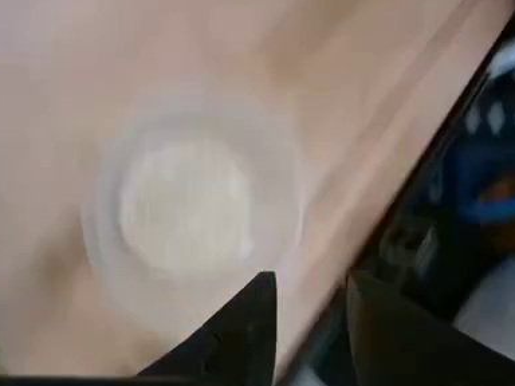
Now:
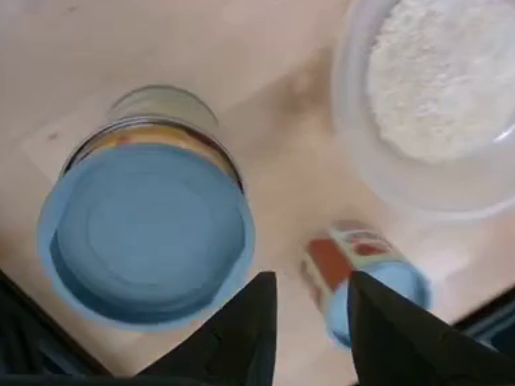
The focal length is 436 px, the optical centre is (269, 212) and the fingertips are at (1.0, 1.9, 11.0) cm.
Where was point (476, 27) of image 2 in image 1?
[198, 172]
